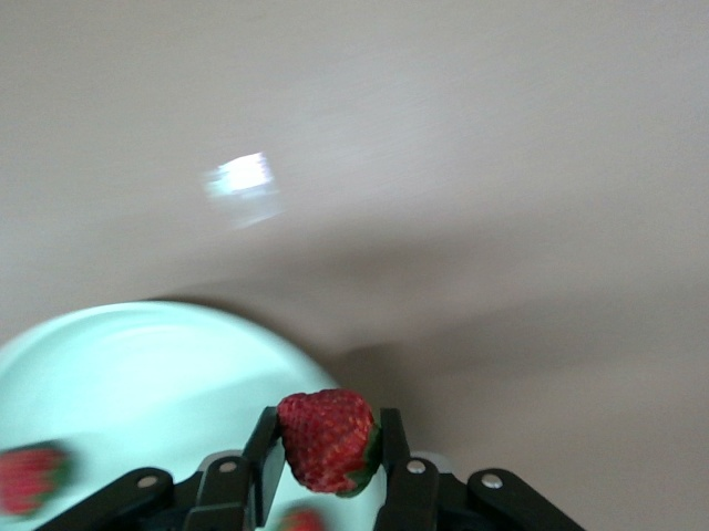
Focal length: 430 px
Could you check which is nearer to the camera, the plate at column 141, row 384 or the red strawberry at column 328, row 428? red strawberry
